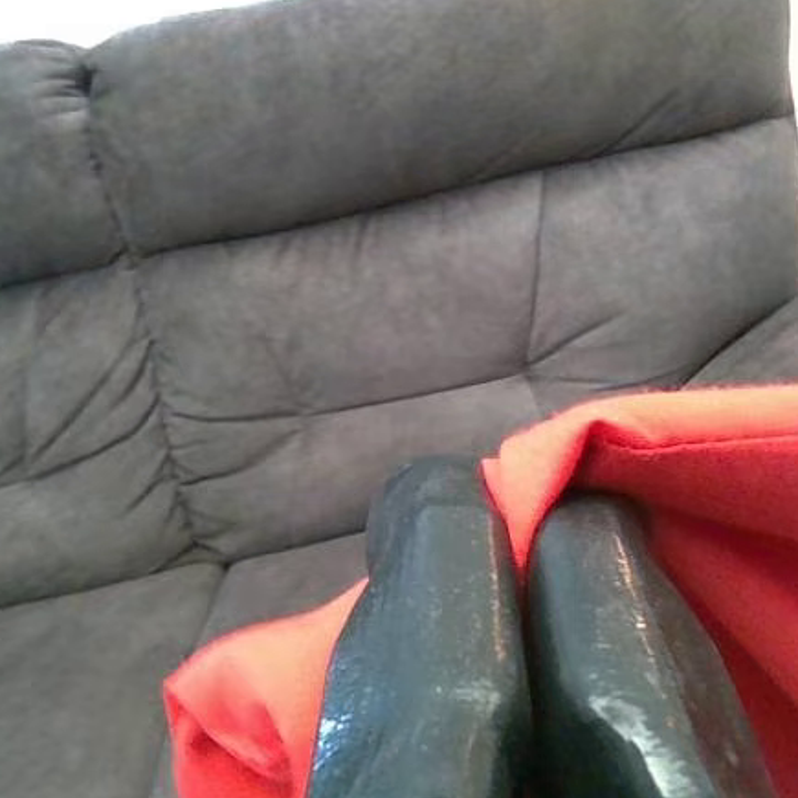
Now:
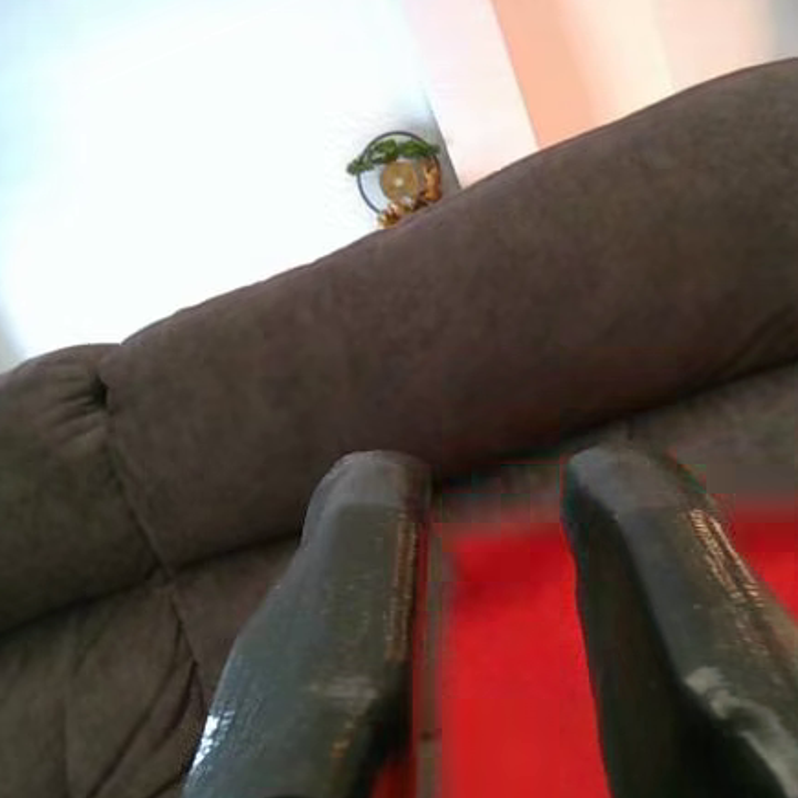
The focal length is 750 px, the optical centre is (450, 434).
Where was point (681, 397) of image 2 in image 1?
[587, 154]
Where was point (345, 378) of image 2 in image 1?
[326, 88]
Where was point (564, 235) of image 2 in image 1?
out of view
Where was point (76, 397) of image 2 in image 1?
[61, 77]
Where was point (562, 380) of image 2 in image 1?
[501, 120]
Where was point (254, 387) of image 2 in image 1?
[243, 85]
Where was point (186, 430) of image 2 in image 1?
[174, 116]
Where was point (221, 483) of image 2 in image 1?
[201, 170]
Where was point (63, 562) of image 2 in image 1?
[39, 228]
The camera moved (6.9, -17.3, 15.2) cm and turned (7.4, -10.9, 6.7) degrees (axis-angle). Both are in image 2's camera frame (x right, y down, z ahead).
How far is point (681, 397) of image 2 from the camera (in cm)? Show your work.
Match in image 1: (587, 154)
Lens distortion: small
Without the rotation = (587, 154) rotated by (-7.4, 10.9, -6.7) degrees = (703, 227)
Shift in y = 227 - 397 = -170 px
Pixels from centre = 227 - 434 = -207 px
Depth = (focal length × move down - pixels from centre × move ahead) / shift = (750 × (-17.3) - (-207) × 15.2) / (-170) = (-12975 - (-3146.4)) / (-170) = -9828.6 / (-170) = 57.8 cm
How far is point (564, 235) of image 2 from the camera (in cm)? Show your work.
Match in image 1: out of view, so can't triangulate
Depth by eye ≈ 53.2 cm
